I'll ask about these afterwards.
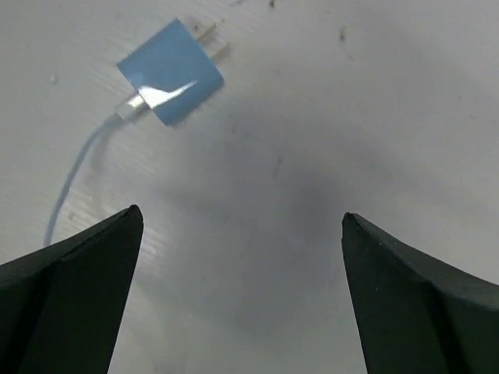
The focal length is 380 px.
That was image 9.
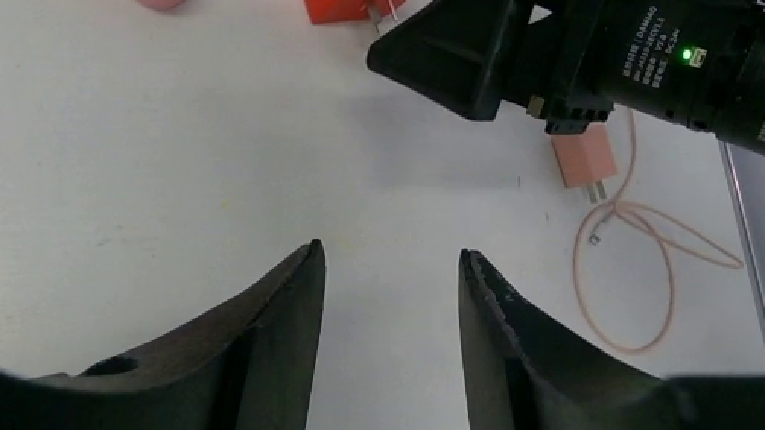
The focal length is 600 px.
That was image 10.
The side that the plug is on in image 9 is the left.
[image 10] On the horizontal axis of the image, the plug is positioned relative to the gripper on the right.
